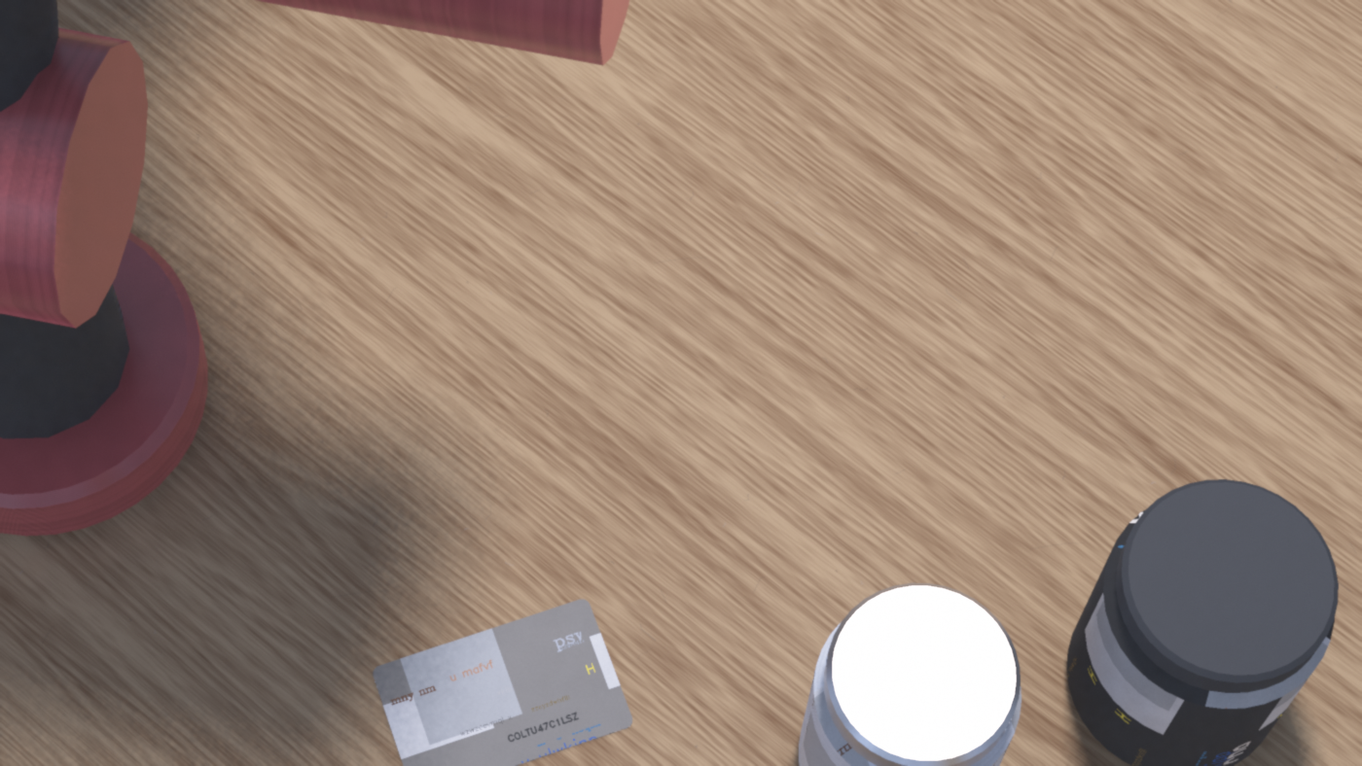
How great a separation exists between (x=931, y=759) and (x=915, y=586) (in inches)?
2.44

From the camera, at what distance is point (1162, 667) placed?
0.952 m

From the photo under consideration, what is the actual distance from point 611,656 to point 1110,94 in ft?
1.064

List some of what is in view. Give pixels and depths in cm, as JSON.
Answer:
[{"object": "jar", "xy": [1202, 626], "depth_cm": 94.6}]

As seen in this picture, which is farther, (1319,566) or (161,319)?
(161,319)

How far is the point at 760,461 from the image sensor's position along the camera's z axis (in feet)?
3.554

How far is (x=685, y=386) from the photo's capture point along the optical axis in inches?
43.14

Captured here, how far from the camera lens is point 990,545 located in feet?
3.515

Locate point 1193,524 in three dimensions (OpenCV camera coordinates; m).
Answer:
(0.178, 0.049, 0.962)

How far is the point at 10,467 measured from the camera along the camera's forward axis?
1.034 m

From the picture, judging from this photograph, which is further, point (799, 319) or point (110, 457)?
point (799, 319)

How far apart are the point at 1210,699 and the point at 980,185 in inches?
10.70

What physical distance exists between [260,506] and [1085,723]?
324 mm

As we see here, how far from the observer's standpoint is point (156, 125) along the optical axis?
113.8cm

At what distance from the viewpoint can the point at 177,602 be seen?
1.050m

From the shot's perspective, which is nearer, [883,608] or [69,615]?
[883,608]

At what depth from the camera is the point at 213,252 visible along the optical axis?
1114 millimetres

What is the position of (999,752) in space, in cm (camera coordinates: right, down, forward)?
(10.9, 12.7, 95.2)
